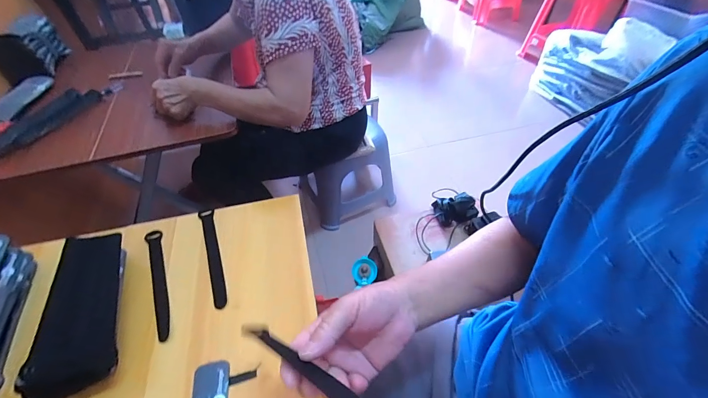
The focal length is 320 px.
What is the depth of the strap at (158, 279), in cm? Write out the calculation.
Edge pixels: (152, 231), (164, 342)
True size ≈ 16.8 cm
Size in the image = √((164 - 152)² + (342 - 231)²) = 112 px
Distance = focal length × true size / size in the image = 320 × 16.8 / 112 = 48.0 cm
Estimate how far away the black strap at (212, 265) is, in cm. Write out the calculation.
Edge pixels: (205, 210), (221, 309)
True size ≈ 16.1 cm
Size in the image = √((221 - 205)² + (309 - 210)²) = 100 px
Distance = focal length × true size / size in the image = 320 × 16.1 / 100 = 51.5 cm
